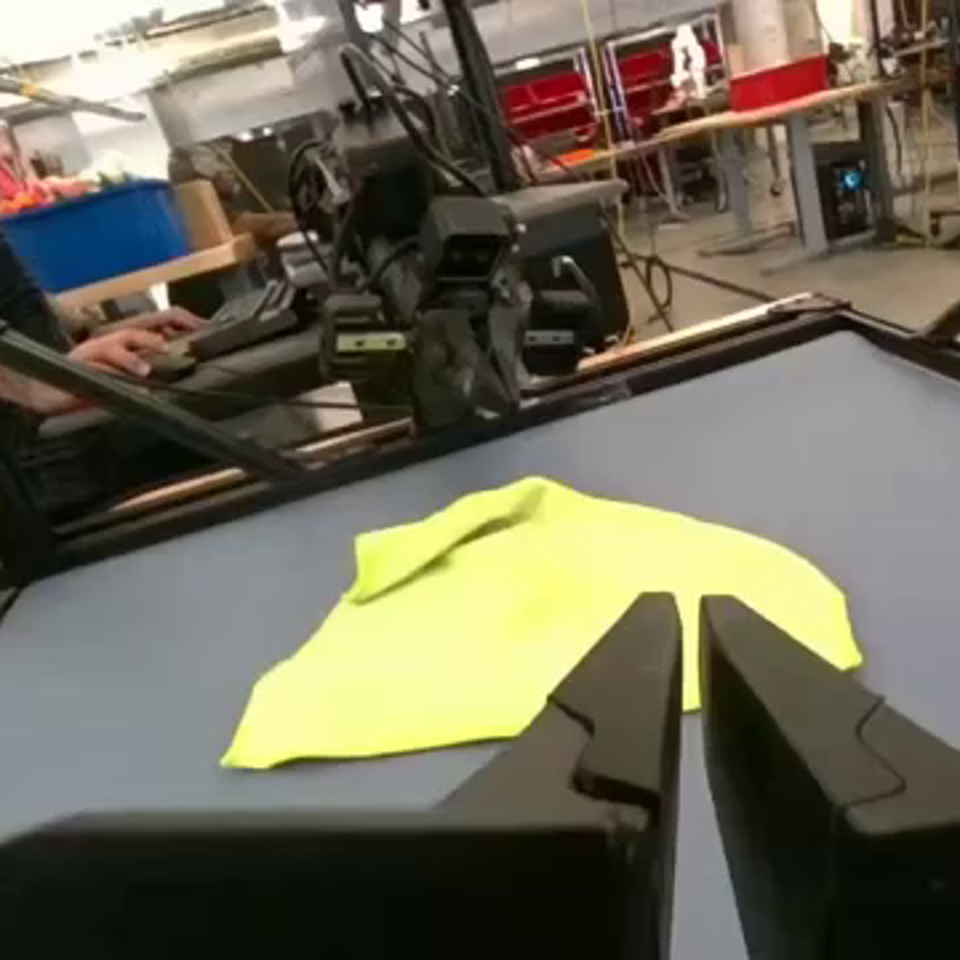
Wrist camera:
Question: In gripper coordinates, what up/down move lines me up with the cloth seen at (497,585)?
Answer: 16.3 centimetres down

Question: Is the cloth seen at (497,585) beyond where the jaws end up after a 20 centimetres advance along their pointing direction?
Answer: Yes

